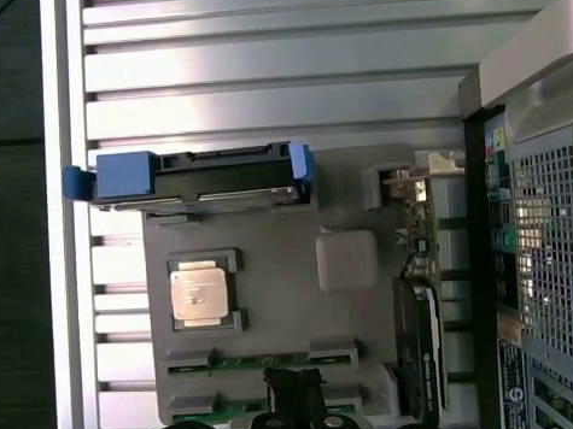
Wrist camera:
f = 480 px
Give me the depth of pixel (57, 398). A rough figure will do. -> 39 centimeters
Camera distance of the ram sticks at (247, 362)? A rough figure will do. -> 36 centimeters
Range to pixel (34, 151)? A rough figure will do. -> 127 centimeters
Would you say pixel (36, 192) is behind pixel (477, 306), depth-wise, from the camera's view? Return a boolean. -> true
